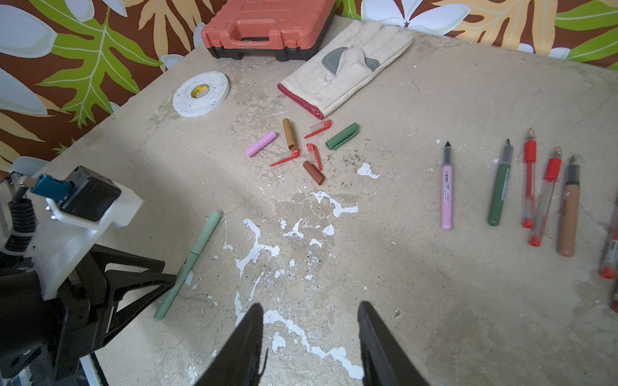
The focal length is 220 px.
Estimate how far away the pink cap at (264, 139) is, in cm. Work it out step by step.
True size ≈ 5.8 cm
Opposite edges: (247, 154), (275, 132)
Apparent size = √((275 - 247)² + (154 - 132)²) = 36 px
Depth = focal length × true size / apparent size = 220 × 5.8 / 36 = 35.4 cm
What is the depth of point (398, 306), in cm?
22.8
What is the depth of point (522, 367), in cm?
19.0
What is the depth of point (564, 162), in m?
0.27
